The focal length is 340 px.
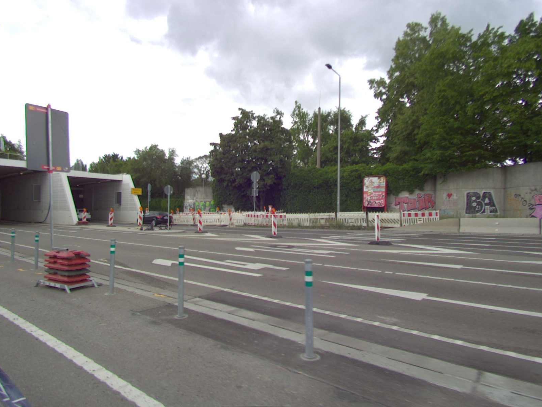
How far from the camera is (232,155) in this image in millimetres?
32725

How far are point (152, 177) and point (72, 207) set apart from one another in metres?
25.7

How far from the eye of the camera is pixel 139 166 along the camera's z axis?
182 feet

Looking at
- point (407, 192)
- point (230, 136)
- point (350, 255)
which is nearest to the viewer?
point (350, 255)

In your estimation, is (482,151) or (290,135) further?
(290,135)

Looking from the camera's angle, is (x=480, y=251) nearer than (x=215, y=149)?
Yes

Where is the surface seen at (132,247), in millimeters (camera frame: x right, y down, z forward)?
(-5527, 1708, 13353)

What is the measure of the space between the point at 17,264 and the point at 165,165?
45.8 m

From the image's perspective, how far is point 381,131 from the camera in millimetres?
44551

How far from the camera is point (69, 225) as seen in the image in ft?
97.5

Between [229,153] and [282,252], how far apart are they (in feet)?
80.8

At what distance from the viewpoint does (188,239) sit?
17.2 meters

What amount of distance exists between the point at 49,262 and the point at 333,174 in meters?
26.3

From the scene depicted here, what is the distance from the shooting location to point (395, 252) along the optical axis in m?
11.2

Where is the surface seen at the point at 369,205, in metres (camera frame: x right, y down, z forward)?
(8.58, 0.16, 29.85)

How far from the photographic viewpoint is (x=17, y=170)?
3306 cm

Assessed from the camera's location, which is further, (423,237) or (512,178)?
(512,178)

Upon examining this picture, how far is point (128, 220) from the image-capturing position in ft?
143

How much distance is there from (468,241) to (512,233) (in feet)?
14.6

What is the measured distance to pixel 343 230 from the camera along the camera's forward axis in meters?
23.3

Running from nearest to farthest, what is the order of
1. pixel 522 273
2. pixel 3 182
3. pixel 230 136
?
pixel 522 273
pixel 230 136
pixel 3 182

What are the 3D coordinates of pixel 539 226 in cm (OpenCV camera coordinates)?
(1325, 109, 1716)

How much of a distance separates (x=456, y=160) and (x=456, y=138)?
153 cm
